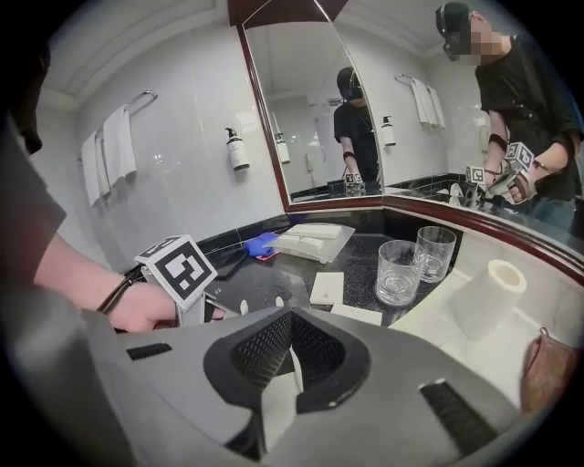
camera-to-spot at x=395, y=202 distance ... 32.0 centimetres
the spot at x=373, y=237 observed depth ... 41.6 centimetres
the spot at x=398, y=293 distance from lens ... 18.7 centimetres
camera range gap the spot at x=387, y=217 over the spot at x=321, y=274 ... 5.4 centimetres
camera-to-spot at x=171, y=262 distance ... 11.9 centimetres
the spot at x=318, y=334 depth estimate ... 7.4 centimetres
